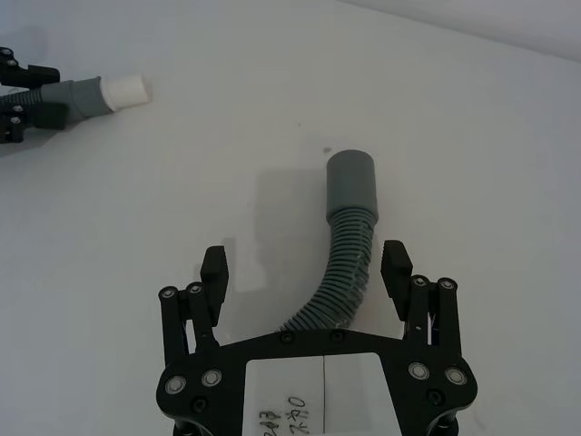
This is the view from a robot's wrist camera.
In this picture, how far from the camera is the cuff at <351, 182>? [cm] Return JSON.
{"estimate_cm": 17.2}
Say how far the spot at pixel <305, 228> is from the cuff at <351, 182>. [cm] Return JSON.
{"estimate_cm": 3.7}
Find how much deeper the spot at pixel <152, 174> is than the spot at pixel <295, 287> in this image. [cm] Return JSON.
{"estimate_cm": 3.5}
